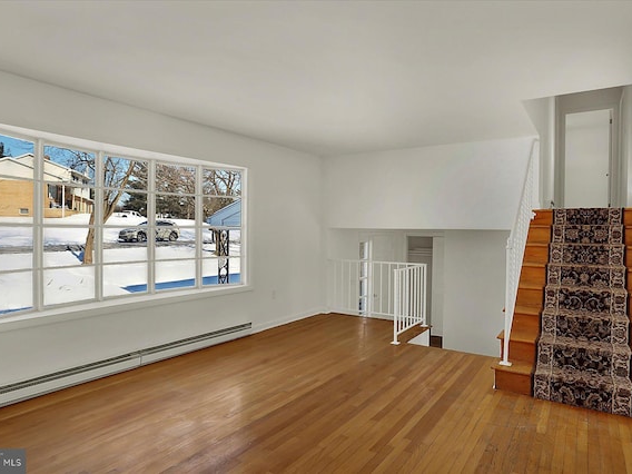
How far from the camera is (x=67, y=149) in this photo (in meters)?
3.91

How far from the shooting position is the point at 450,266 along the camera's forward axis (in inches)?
292

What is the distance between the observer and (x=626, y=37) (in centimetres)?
268

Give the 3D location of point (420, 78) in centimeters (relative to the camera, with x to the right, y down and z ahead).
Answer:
(80, -123, 334)

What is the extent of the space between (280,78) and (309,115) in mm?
1085

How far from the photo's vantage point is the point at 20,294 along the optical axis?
354 centimetres

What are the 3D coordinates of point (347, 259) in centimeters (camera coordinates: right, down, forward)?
(52, 38, 710)

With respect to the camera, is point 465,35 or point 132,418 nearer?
point 465,35

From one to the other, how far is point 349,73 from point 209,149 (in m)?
2.29

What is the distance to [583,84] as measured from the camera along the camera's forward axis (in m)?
3.49

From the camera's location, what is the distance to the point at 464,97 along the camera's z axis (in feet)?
12.5

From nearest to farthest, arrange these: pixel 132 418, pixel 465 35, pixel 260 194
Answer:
pixel 465 35 < pixel 132 418 < pixel 260 194

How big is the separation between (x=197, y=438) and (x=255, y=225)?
3.21m

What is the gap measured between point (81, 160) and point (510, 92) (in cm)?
393

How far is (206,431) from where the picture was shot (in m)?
2.90

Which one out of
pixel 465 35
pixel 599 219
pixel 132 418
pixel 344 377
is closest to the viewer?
pixel 465 35

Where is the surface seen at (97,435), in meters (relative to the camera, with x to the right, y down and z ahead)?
(-1.46, 1.32, 2.82)

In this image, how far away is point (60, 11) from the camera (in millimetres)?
2319

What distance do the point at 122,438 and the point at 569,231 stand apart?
15.4 feet

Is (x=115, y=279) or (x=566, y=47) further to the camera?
(x=115, y=279)

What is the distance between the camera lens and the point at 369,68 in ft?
10.2

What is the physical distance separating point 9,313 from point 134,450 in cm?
174
